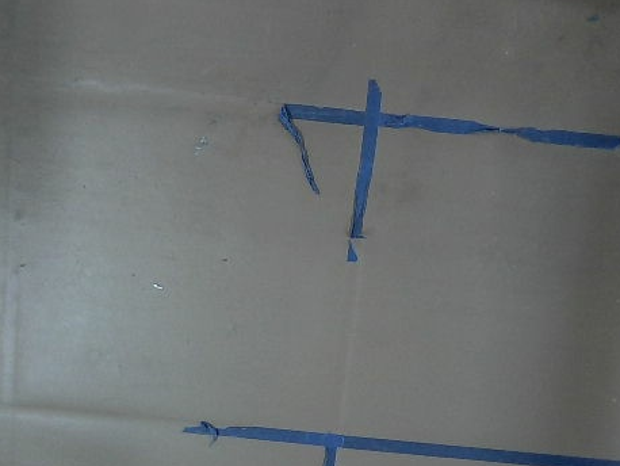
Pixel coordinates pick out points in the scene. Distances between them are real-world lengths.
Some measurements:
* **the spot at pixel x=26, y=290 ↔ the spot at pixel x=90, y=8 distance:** 20.5 cm
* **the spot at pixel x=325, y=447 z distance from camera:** 47.6 cm
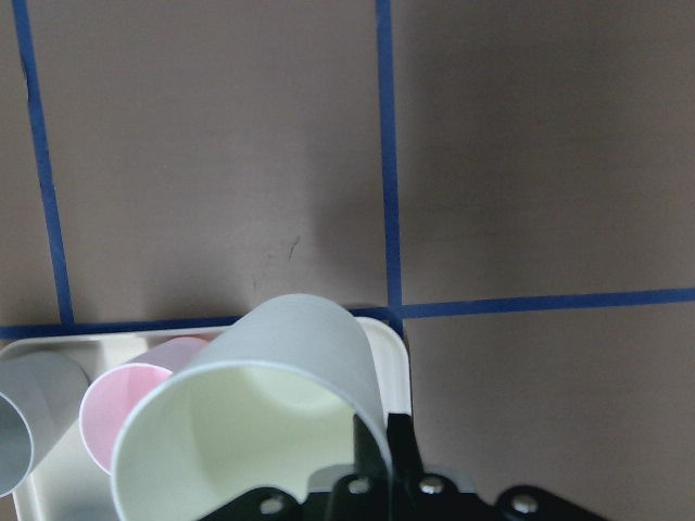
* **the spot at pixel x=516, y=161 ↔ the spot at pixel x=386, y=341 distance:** 15.4 cm
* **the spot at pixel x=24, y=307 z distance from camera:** 36.9 cm
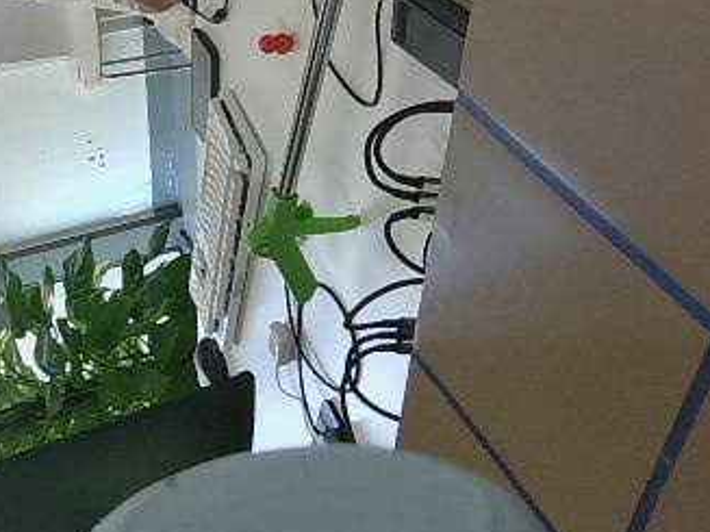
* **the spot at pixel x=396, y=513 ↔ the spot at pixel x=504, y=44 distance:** 51.6 cm
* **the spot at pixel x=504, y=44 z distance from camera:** 61.2 cm
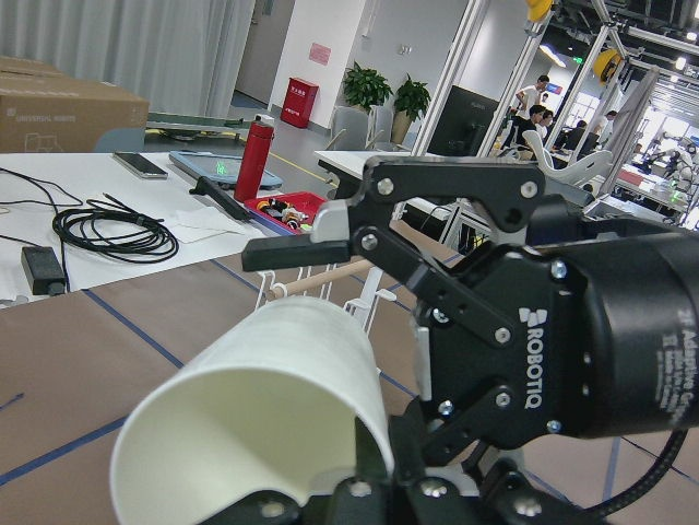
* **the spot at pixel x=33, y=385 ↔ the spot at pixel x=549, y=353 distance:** 55.1 cm
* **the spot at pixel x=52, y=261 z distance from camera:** 83.0 cm
